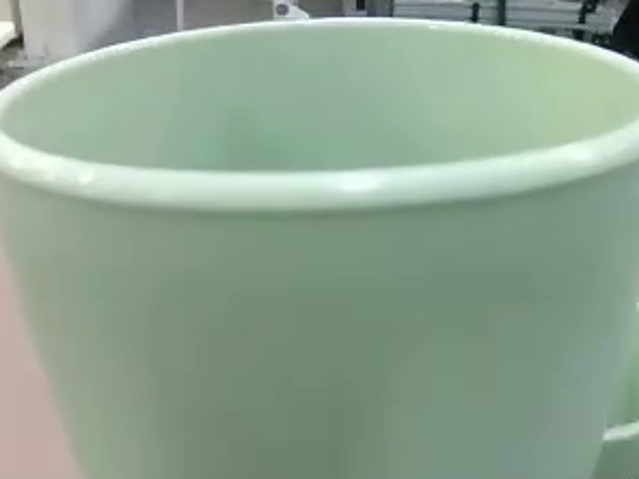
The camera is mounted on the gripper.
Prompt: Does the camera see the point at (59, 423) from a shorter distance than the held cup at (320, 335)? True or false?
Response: False

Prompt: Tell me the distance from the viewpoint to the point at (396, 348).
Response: I'd say 60 millimetres.

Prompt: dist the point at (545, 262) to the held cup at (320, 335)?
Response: roughly 19 millimetres

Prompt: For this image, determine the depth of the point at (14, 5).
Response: I'd estimate 3528 millimetres.

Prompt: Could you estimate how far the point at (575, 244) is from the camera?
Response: Approximately 61 millimetres.

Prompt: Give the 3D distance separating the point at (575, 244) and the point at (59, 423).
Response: Around 440 millimetres.

